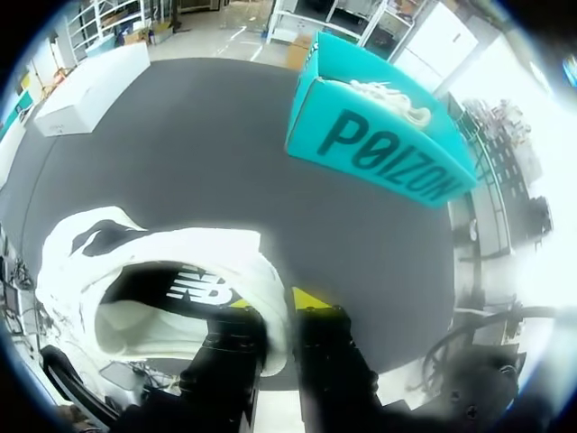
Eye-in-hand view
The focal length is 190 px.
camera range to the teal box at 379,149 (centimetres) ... 25.4
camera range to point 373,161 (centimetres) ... 28.3
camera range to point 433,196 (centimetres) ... 32.4
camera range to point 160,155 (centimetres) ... 26.6
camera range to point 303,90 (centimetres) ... 22.7
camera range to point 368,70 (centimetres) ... 33.3
